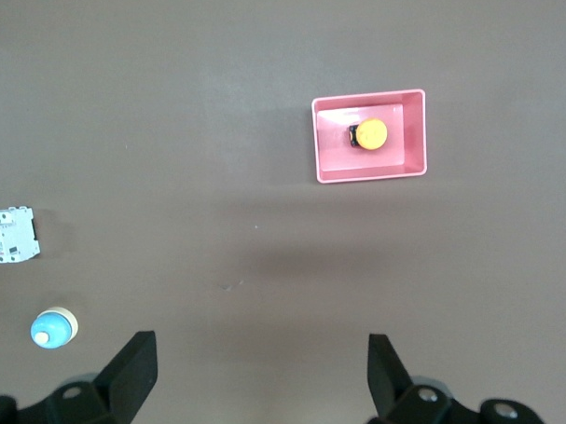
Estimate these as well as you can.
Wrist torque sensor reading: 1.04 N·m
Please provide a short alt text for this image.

A robot gripper is positioned above a grey surface holding a pink tray with a yellow round object inside, a blue and white item, and a white plastic part.

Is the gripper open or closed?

The gripper is open.

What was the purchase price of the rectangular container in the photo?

The photo cannot show its price.

How far away does the pink box seen at x=412, y=137 sit from the point where this was shot, in meters? Roughly is fine.

Around 0.51 meters

Checking: how far is the point at x=128, y=176 from my camera right now, in meters? Roughly is fine.

Around 0.56 meters

What's the depth of the point at x=77, y=262 in this frame, in meters? Roughly is fine.

Around 0.58 meters

Estimate the distance between the camera and the point at x=110, y=343. [meters] Roughly is fine.

Around 0.61 meters

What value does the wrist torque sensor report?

1.04 N·m

